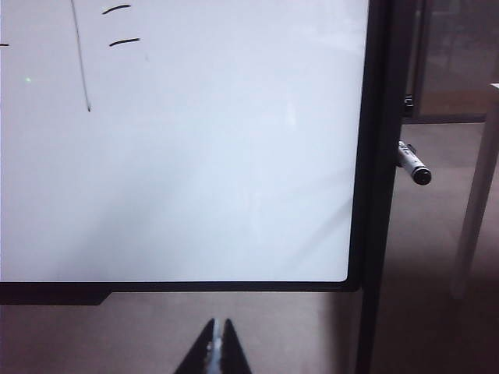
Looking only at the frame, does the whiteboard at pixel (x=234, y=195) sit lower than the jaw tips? No
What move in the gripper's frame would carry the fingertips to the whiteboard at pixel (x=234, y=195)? 1.9cm left / 13.8cm down / 27.5cm forward
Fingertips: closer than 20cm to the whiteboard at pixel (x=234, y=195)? No
